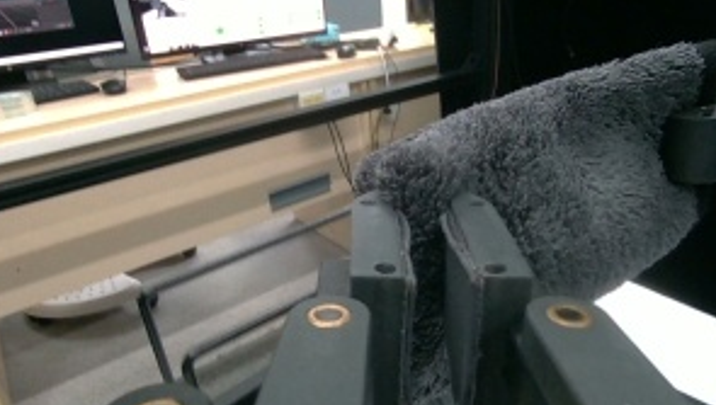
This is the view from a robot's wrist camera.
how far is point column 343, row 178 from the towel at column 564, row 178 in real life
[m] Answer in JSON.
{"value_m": 1.53}
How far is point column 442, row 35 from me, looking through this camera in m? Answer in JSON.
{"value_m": 1.35}
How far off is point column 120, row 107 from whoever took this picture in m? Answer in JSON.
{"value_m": 1.23}
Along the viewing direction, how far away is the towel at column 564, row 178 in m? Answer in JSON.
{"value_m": 0.15}
